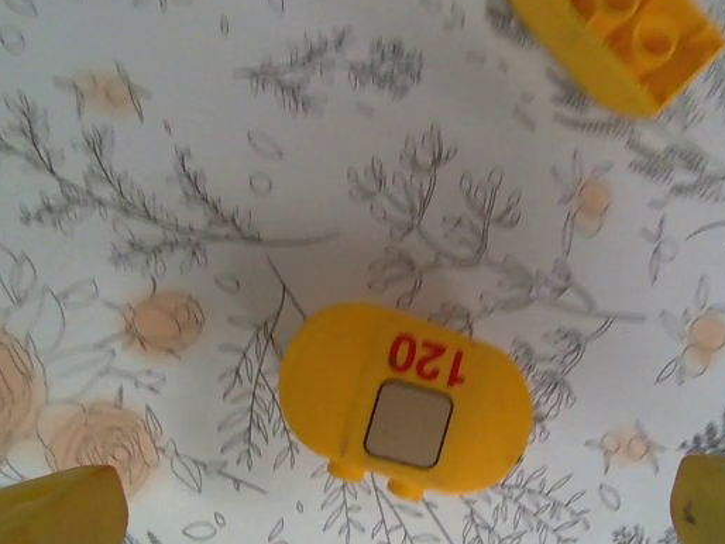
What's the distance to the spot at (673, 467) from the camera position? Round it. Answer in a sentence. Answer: From the viewpoint of this photo, the spot at (673, 467) is 17 cm away.
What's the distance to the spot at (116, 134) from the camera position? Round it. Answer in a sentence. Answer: From the viewpoint of this photo, the spot at (116, 134) is 16 cm away.
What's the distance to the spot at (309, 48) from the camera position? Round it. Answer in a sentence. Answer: From the viewpoint of this photo, the spot at (309, 48) is 17 cm away.
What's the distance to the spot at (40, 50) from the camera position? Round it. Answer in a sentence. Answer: From the viewpoint of this photo, the spot at (40, 50) is 16 cm away.
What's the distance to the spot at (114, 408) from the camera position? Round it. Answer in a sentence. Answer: From the viewpoint of this photo, the spot at (114, 408) is 16 cm away.
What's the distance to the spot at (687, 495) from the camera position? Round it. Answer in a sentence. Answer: From the viewpoint of this photo, the spot at (687, 495) is 9 cm away.
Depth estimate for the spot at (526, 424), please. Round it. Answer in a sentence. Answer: In camera coordinates, the spot at (526, 424) has a depth of 13 cm.
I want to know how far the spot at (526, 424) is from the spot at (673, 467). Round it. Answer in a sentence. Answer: The Euclidean distance from the spot at (526, 424) to the spot at (673, 467) measures 7 cm.
